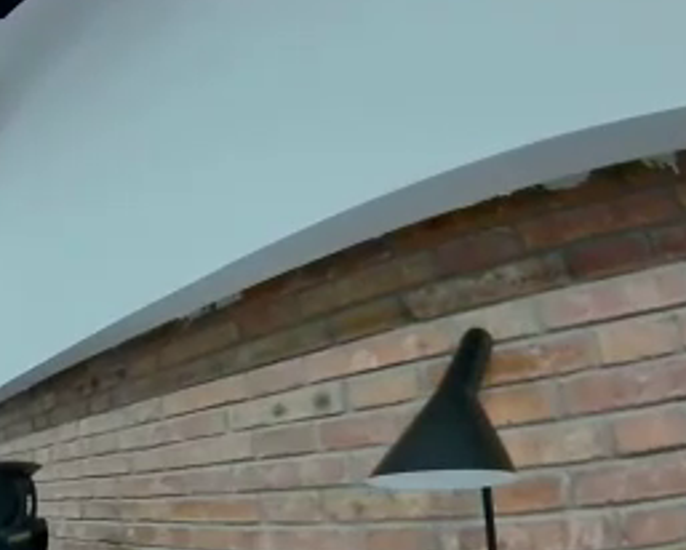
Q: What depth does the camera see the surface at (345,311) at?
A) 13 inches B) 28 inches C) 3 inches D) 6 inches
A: B)
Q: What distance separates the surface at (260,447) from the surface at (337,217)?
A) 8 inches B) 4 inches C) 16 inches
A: C)
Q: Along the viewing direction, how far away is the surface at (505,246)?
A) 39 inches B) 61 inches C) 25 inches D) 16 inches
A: C)
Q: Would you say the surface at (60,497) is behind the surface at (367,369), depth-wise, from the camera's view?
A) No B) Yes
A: B)
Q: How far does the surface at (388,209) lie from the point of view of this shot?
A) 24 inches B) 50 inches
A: A)
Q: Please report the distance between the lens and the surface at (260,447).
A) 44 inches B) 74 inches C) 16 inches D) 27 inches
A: D)
